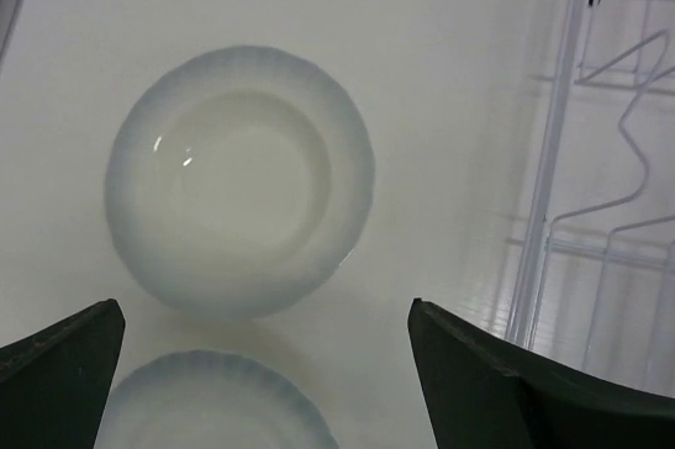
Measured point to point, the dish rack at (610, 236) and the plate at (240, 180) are 23.9 centimetres apart.
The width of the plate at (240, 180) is 19.2 centimetres.
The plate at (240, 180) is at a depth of 34.3 centimetres.
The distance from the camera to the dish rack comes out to 29.2 centimetres.
